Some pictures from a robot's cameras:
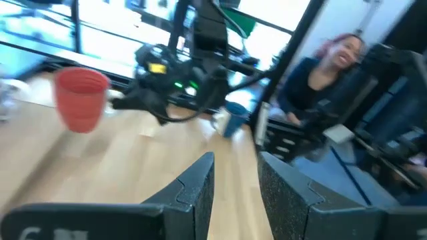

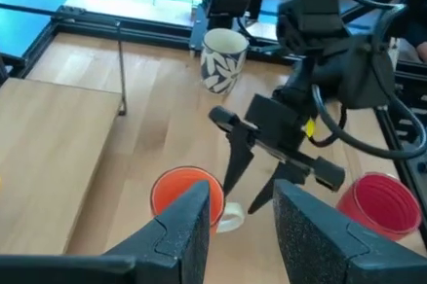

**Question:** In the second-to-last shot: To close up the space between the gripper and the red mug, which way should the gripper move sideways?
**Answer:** Left.

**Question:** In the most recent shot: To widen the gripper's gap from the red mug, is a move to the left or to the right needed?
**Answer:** Left.

